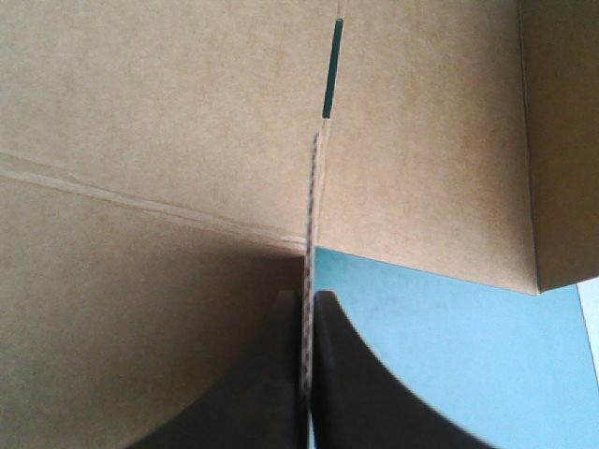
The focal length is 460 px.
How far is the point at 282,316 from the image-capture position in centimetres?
10.2

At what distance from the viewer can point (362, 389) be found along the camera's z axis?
0.247 feet

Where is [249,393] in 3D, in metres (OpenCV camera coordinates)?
(-0.008, 0.030, 0.074)

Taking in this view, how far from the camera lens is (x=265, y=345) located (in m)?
0.09

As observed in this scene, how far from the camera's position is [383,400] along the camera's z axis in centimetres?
7.2

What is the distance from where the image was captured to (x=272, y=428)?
2.50 inches

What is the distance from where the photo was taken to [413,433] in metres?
0.06

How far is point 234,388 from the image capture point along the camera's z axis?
7.6 centimetres

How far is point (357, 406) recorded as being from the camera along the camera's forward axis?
0.229 feet

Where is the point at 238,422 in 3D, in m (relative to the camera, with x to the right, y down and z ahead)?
(-0.008, 0.031, 0.065)

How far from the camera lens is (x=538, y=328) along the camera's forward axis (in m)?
0.27

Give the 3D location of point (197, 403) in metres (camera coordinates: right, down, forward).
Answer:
(-0.015, 0.031, 0.071)
